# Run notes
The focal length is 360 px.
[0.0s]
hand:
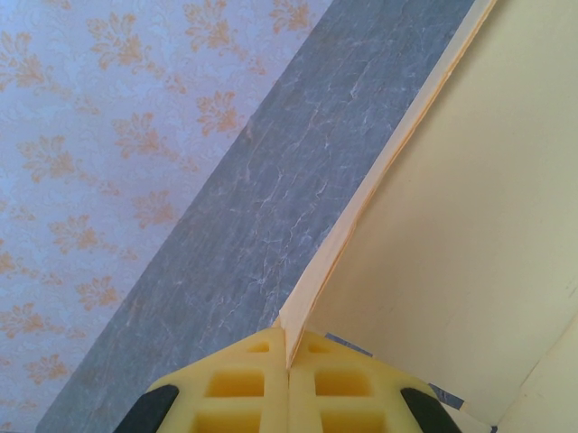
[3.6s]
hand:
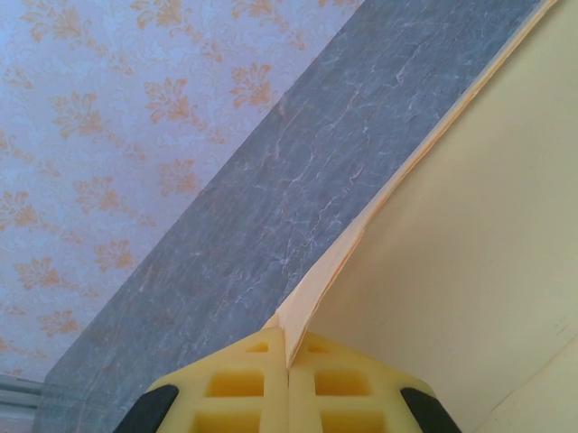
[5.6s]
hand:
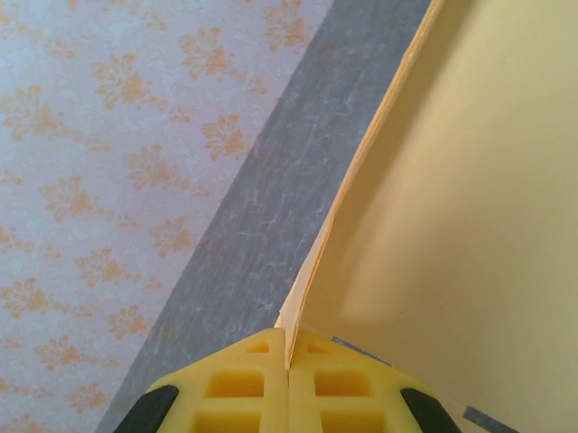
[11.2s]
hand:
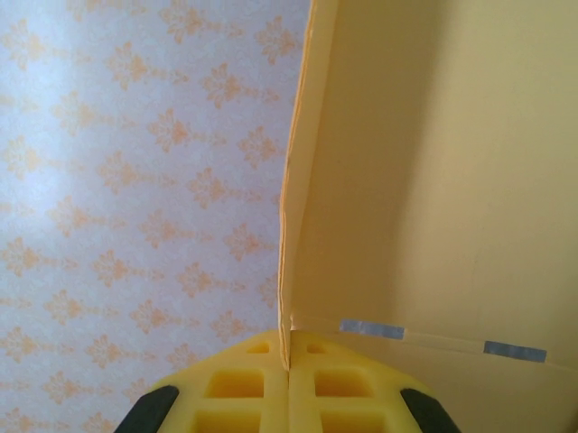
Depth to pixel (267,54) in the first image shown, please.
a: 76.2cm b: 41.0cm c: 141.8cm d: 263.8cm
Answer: b
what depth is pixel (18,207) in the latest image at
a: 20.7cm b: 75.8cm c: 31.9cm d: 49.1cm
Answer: d
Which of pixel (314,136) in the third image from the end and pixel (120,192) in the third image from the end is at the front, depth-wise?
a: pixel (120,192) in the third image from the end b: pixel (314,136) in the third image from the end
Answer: b
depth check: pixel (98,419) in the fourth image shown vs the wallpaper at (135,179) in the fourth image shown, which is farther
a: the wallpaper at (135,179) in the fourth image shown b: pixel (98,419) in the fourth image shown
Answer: b
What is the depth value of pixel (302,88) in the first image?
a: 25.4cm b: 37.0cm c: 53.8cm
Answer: b
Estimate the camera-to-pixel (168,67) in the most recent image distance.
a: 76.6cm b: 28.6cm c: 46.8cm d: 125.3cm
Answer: c
